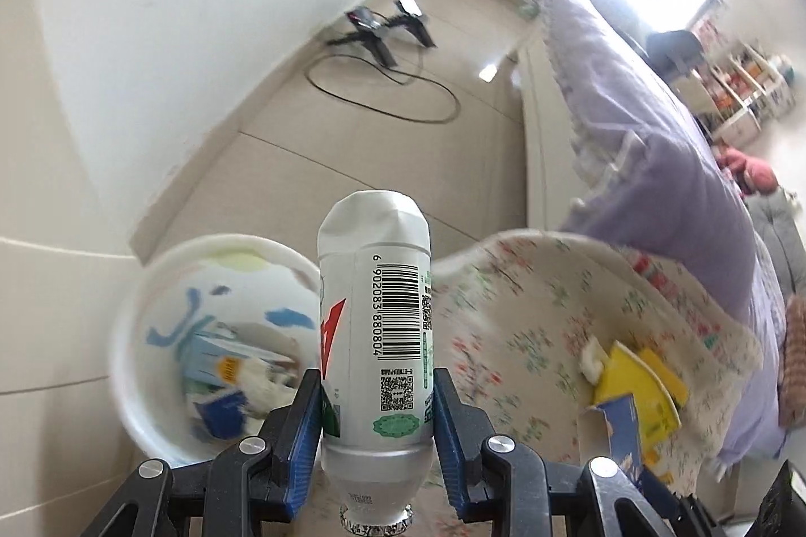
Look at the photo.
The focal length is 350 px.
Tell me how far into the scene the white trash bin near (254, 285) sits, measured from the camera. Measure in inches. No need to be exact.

I'd say 12 in.

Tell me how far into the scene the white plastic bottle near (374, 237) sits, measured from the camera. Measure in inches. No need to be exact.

I'd say 4 in.

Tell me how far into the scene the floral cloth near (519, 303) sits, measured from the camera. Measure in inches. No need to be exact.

I'd say 12 in.

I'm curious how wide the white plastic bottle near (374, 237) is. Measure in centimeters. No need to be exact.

My estimate is 3 cm.

